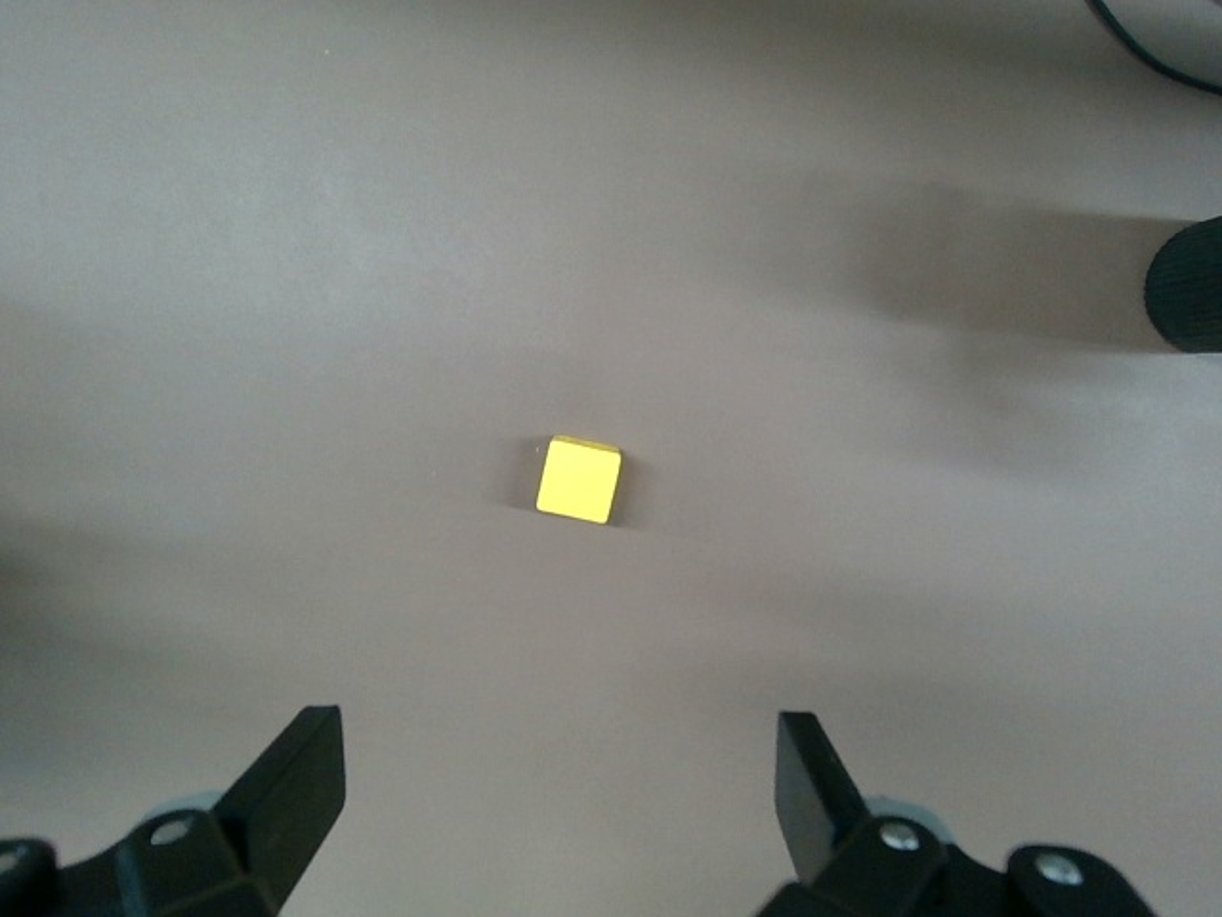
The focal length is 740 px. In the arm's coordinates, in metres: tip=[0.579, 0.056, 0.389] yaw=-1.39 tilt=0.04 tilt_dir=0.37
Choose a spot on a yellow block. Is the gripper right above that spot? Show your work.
Yellow block: at (579, 482)
Going straight down, the gripper lands at: (599, 508)
Offset right in the image ~ -0.013 m
Offset up in the image ~ 0.018 m
Image right, in the arm's axes = (cos(yaw), sin(yaw)) = (cos(-1.39), sin(-1.39)) = (0.180, -0.984)
Image up, in the arm's axes = (-sin(yaw), cos(yaw)) = (0.984, 0.180)
Move = offset right * image right + offset up * image up = -0.013 * (0.180, -0.984) + 0.018 * (0.984, 0.180) = (0.015, 0.016) m
New position = tip + move = (0.579, 0.056) + (0.015, 0.016) = (0.594, 0.072) m
Distance to move = sqrt(0.015**2 + 0.016**2) = 0.022 m
Lined up (within 0.02 m)? 0.022 >= 0.02, so no
